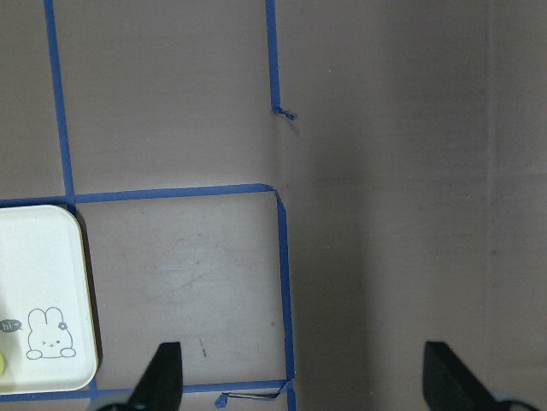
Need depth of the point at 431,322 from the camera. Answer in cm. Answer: 47.3
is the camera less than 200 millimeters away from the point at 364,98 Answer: no
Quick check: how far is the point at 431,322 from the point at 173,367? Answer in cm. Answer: 41.3
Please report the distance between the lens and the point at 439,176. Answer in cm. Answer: 45.1
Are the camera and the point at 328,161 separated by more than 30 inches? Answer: no
